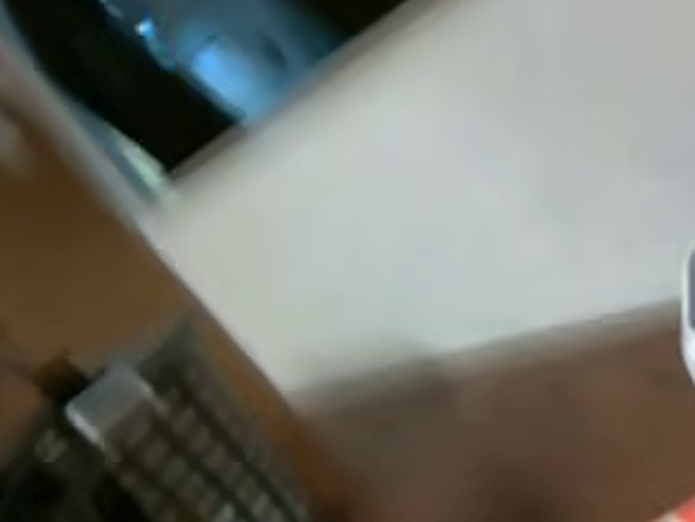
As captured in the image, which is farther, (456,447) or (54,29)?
(54,29)

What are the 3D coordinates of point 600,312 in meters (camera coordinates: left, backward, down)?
(-0.271, -0.739, 0.055)

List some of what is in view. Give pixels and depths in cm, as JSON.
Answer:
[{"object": "basket", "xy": [172, 494], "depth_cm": 61.6}]

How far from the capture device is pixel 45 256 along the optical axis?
1.043m

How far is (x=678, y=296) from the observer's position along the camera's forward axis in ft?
2.209

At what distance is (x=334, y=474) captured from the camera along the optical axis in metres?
0.858

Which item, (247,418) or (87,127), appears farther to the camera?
(87,127)

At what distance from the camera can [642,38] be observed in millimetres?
553

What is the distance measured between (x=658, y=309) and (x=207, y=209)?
0.602 meters

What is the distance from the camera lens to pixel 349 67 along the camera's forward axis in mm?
736

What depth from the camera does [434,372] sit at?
903 mm

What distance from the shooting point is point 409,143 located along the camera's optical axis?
2.458 feet

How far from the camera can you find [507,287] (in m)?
0.792

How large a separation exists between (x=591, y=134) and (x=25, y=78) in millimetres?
788

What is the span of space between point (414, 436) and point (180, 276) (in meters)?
0.502

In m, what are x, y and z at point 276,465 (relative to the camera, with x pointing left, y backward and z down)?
(0.064, -0.690, 0.194)

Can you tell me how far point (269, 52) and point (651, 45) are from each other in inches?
15.72
